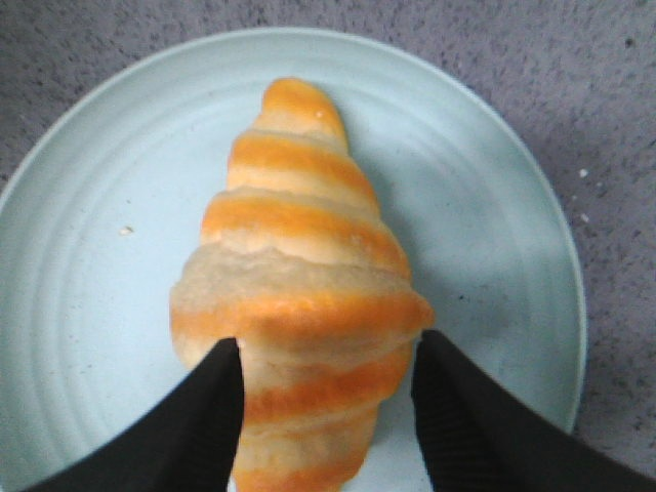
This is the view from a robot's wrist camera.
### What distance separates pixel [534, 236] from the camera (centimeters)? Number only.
17.8

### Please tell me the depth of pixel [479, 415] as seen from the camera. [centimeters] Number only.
7.8

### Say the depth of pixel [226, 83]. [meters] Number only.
0.209

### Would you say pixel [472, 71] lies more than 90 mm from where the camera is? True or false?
true

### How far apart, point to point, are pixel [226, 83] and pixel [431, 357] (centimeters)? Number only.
15.3

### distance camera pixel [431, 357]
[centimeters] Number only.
10.0

